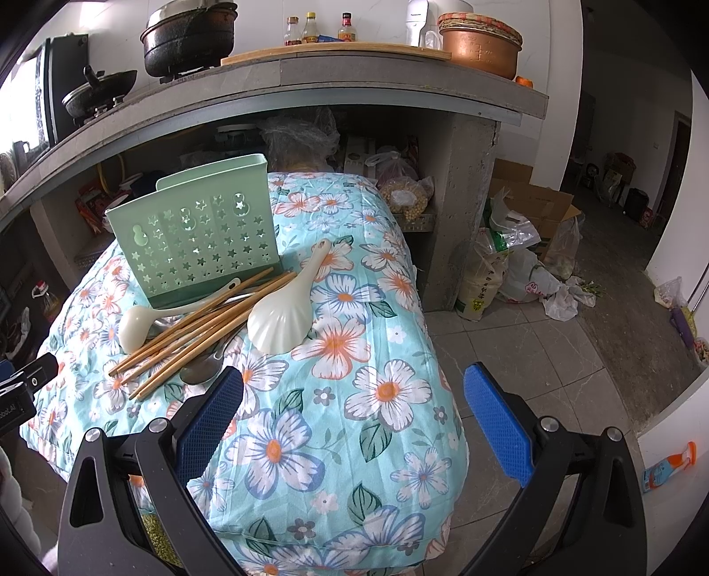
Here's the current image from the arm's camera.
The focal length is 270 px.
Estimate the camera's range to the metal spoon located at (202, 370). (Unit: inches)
8.6 inches.
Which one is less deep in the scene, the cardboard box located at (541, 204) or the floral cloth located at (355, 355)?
The floral cloth.
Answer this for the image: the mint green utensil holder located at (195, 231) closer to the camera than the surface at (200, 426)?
No.
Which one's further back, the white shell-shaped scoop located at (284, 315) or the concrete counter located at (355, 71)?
The concrete counter.
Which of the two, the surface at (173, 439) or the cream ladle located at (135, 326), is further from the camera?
The cream ladle located at (135, 326).
